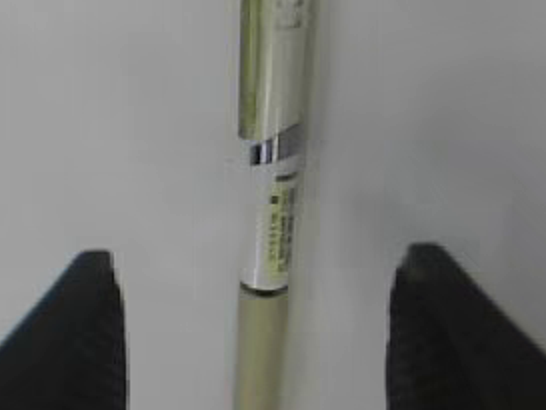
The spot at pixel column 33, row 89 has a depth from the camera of 9.4 inches.
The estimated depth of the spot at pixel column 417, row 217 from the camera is 9.3 inches.
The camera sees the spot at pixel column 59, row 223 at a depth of 9.9 inches.
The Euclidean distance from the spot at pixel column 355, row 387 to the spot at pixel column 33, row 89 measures 4.3 inches.
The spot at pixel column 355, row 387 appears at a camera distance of 10.1 inches.
